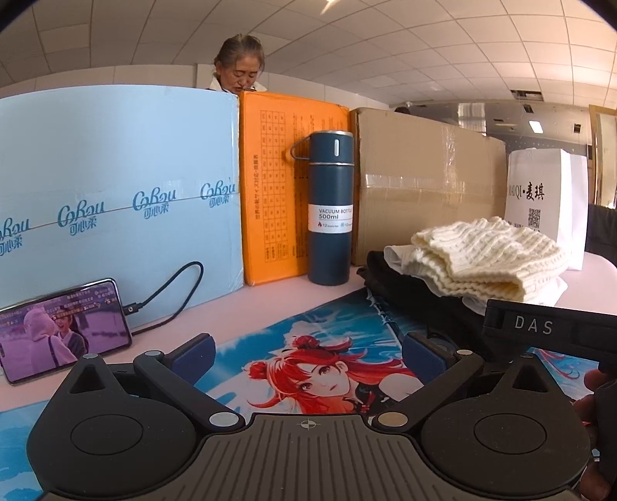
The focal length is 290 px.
Operator: Range to the dark blue vacuum bottle at <331, 208>? Reply in plain English.
Robot: Its depth is about 0.387 m.
Operator: At what distance from the camera does the orange box at <278, 185> appear? Reply in plain English.
Robot: 0.405 m, roughly.
Operator: Next, the distance between the cardboard box at <428, 180> and the sweater at <481, 258>. Reply in plain English.
Robot: That's roughly 0.236 m.
Operator: Which has the larger depth value, pixel <333, 32> or the woman at <239, 69>? Reply in plain English.
Robot: Pixel <333, 32>, I'd say.
Operator: Is the cardboard box at <428, 180> less than 1 m from the camera? Return a boolean.
Robot: True
Operator: What's the distance from my viewpoint to the sweater at <481, 258>? Reply in plain English.
Robot: It's 0.305 m away.
Operator: How far back from pixel <354, 461> is pixel <297, 31> along the optical axis? Reply in plain English.
Robot: Around 2.407 m deeper.
Operator: I need to know which is nearer the camera, pixel <290, 493> or the light blue box at <115, 185>. Reply in plain English.
Robot: Pixel <290, 493> is in front.
